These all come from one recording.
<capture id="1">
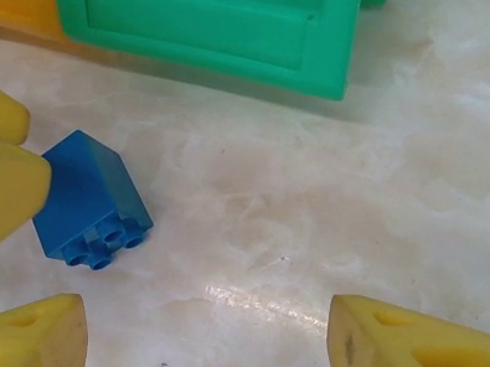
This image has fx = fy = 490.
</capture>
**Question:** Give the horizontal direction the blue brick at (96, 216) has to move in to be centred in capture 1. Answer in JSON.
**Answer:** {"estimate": "right"}

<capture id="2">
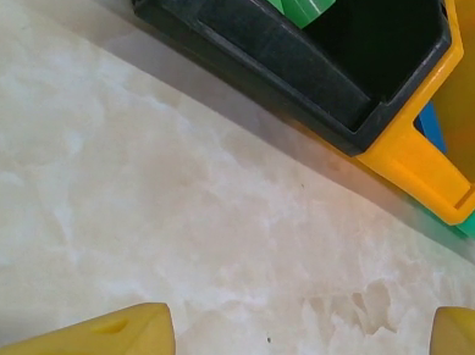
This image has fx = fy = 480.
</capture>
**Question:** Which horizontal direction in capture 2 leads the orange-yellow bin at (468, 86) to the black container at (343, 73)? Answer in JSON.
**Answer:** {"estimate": "left"}

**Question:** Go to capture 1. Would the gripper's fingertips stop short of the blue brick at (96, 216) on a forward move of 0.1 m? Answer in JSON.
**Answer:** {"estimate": false}

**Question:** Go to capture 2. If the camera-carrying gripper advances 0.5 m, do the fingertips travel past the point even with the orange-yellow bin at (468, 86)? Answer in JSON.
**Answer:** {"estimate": true}

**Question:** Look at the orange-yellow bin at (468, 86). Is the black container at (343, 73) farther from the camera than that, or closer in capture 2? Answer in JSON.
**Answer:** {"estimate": "closer"}

